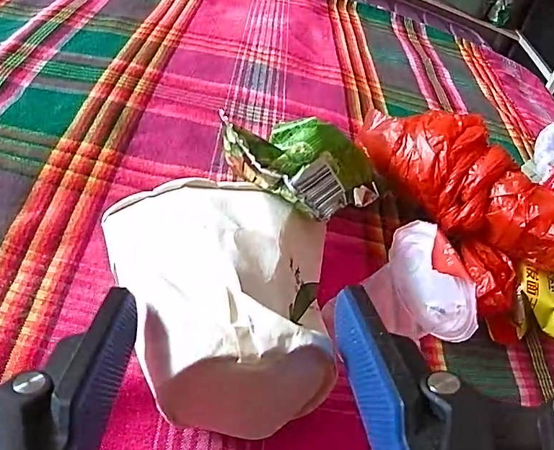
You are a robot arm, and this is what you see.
Pixel x=139, y=132: more than 100 mm from the lens or not?
=> Yes.
Pixel x=118, y=50 nearer to the lens than pixel x=385, y=331?
=> No.
How far does the camera sit from pixel x=194, y=161?
=> 196 mm.
What is the distance between the camera and pixel x=190, y=127?
=> 211 mm.
